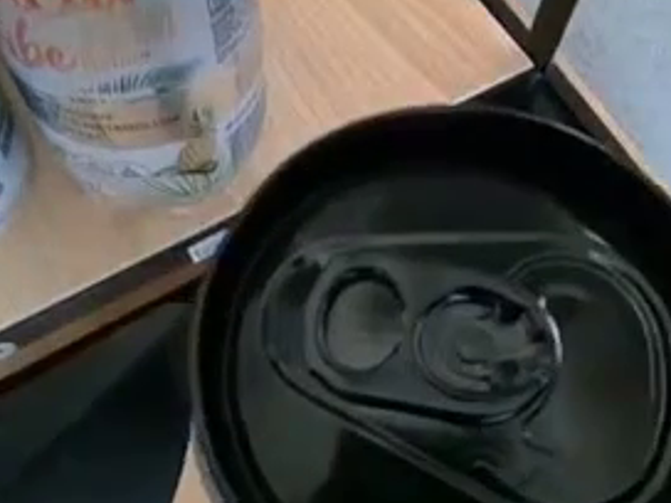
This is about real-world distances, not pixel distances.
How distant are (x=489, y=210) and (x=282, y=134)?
12.0cm

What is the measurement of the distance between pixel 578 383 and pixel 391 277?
0.086 feet

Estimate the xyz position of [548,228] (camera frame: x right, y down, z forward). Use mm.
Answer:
(28, -3, 104)

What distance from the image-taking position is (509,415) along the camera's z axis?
3.80 inches

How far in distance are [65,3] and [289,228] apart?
0.071 m

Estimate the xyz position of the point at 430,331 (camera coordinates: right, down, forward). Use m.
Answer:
(0.012, 0.010, 0.098)

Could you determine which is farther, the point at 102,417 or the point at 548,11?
the point at 548,11

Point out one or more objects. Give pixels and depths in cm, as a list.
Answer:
- canned beverage (472,363): 9.7 cm

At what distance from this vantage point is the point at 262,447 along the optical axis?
0.097 meters

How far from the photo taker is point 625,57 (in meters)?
1.332

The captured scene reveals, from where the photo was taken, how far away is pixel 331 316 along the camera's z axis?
0.326 feet

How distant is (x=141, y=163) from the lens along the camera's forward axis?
19.1 cm

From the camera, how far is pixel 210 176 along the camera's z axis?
0.204m

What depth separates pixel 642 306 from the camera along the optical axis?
100mm

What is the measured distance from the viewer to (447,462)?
0.096 m

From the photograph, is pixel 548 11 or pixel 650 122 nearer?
pixel 548 11

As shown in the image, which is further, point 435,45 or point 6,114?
point 435,45

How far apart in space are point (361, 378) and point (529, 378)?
20mm
